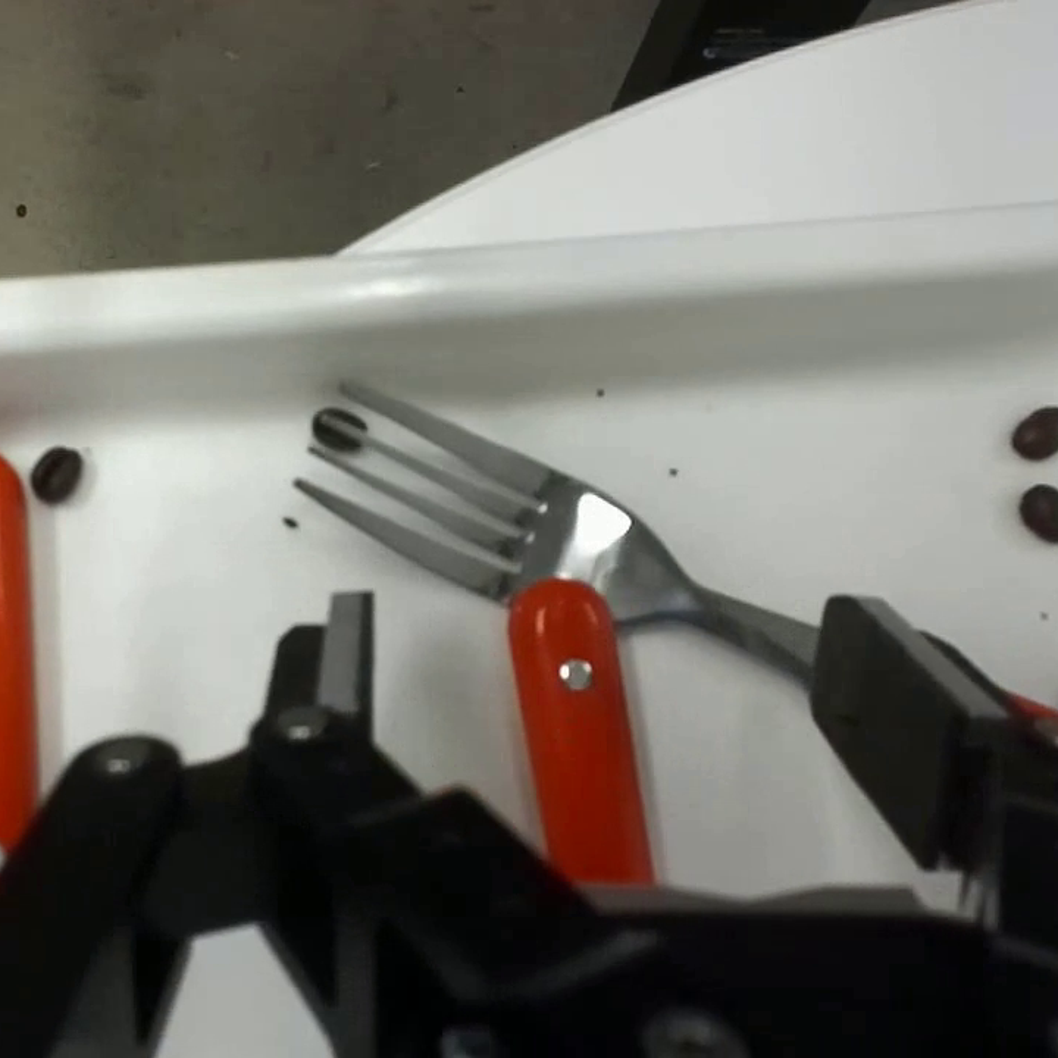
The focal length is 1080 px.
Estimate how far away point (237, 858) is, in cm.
11.2
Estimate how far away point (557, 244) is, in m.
0.18
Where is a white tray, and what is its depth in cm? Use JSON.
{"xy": [823, 357], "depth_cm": 19.6}
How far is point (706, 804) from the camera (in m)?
0.18
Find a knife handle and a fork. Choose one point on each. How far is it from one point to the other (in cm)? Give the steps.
Knife handle: at (562, 634), depth ~ 17.7 cm
Fork: at (542, 526), depth ~ 18.6 cm
Gap in the image plane ~ 1.8 cm
Depth gap = 18.6 - 17.7 = 0.9 cm
Straight-line distance = sqrt(gap in the image plane**2 + depth gap**2) = sqrt(1.8**2 + 0.9**2) = 2.0 cm
